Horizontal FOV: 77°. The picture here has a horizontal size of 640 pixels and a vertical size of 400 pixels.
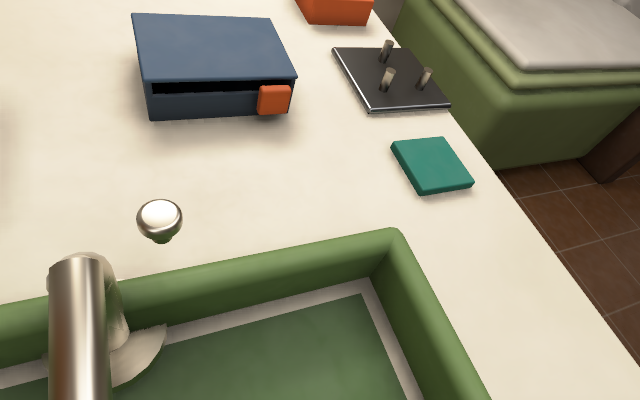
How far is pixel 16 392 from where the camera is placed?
29.7cm

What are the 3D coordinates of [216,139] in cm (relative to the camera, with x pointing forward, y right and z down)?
(49.7, -12.8, -7.5)

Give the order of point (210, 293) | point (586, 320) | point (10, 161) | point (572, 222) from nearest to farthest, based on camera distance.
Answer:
point (210, 293) < point (10, 161) < point (586, 320) < point (572, 222)

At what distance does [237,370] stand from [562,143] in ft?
6.857

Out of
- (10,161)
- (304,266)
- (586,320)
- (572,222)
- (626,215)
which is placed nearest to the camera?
(304,266)

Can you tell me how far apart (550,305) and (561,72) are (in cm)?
152.7

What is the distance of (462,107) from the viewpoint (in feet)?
5.591

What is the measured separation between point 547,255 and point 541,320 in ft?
0.328

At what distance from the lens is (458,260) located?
0.473 meters

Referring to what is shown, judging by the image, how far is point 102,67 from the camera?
525 millimetres

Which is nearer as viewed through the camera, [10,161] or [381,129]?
[10,161]

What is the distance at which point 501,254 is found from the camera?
0.496 meters

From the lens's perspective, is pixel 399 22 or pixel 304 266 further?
pixel 399 22

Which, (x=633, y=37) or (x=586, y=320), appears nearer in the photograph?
(x=586, y=320)

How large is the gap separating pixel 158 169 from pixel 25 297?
0.175 meters

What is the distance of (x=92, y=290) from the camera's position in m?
0.224

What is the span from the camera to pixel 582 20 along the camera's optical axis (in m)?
1.930

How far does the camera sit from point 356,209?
48.3 cm

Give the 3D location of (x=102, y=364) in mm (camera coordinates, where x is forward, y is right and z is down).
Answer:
(205, -112, 84)

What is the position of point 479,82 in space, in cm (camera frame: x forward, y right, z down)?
(161.0, 64.2, -47.3)

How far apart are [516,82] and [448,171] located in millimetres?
1202

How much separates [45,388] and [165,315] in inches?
3.92

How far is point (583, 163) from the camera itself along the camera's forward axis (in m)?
2.198
